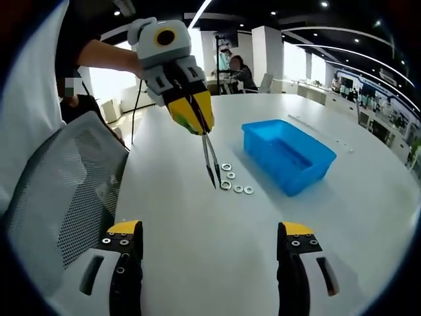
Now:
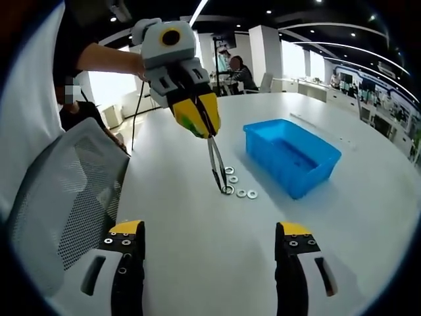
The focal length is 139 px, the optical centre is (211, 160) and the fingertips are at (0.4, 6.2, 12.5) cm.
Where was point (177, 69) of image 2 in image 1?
[172, 68]
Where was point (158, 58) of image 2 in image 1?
[153, 58]
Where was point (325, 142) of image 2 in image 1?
[321, 144]
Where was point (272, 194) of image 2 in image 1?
[268, 191]
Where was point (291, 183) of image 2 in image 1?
[287, 181]
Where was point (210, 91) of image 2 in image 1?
[204, 89]
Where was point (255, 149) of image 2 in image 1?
[253, 148]
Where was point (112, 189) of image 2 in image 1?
[111, 183]
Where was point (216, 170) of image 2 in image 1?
[210, 166]
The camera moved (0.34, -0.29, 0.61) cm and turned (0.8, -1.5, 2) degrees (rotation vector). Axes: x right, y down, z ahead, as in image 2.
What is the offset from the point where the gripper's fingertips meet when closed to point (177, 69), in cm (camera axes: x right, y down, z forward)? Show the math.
Same point in image 1: (172, 68)
Lens distortion: too large to triangulate
Depth by eye ≈ 15.8 cm
Right of the camera ≈ -4.7 cm
Down from the camera ≈ -12.6 cm
From the fingertips = (right, down, depth) - fingertips = (-4.7, -12.6, 15.8) - (0.4, 6.2, 12.5) = (-5.1, -18.8, 3.3) cm
Between the fingers? no
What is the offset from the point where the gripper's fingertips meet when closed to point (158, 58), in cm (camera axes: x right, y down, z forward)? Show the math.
Same point in image 1: (153, 58)
Lens distortion: too large to triangulate
Depth by eye ≈ 13.4 cm
Right of the camera ≈ -6.8 cm
Down from the camera ≈ -13.1 cm
From the fingertips = (right, down, depth) - fingertips = (-6.8, -13.1, 13.4) - (0.4, 6.2, 12.5) = (-7.2, -19.3, 0.9) cm
Between the fingers? no
